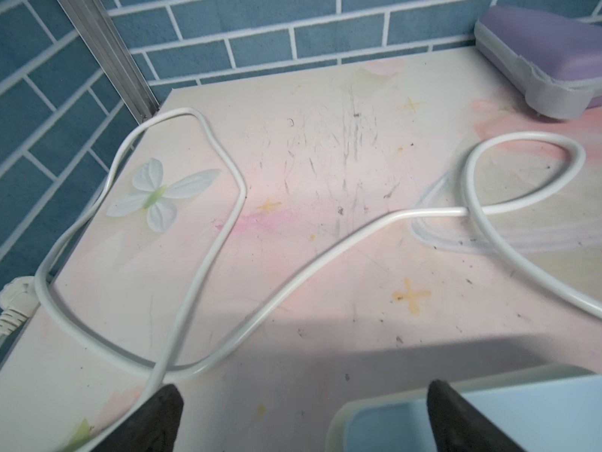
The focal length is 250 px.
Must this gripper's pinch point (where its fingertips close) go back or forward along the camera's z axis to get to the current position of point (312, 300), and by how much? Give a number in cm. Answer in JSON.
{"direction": "forward", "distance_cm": 7.4}

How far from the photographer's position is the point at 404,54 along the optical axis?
0.35 meters

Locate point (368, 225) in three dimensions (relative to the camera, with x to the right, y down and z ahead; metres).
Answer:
(0.051, 0.001, 0.191)

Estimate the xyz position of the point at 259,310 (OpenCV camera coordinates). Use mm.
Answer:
(-27, 53, 164)

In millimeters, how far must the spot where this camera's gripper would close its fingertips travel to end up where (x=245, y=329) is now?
77

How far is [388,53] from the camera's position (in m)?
0.35

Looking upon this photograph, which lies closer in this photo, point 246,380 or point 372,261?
point 246,380

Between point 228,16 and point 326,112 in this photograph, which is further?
point 228,16

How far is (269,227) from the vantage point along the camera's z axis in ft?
0.68

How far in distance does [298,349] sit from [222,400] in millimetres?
50

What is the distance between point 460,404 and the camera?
0.241ft

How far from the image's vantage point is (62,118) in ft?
1.06

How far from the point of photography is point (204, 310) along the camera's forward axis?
173 millimetres

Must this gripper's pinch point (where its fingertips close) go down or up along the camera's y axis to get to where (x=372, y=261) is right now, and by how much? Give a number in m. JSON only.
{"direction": "up", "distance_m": 0.032}

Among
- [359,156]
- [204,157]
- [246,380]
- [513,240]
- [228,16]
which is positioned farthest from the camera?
[228,16]

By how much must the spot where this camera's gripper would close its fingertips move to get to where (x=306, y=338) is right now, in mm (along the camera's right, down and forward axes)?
(3, 9, 60)

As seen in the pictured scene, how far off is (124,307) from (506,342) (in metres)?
0.25

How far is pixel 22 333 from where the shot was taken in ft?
0.61

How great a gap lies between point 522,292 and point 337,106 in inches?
9.62

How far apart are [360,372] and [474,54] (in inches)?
15.28

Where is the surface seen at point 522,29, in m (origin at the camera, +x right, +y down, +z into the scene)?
(0.214, -0.177, 0.255)

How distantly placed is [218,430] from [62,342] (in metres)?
0.14

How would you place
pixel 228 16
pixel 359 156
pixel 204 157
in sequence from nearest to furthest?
1. pixel 359 156
2. pixel 204 157
3. pixel 228 16

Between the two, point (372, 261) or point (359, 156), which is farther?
point (359, 156)

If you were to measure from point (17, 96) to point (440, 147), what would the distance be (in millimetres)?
442

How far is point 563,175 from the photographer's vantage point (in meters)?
0.20

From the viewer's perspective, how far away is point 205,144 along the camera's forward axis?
0.29m
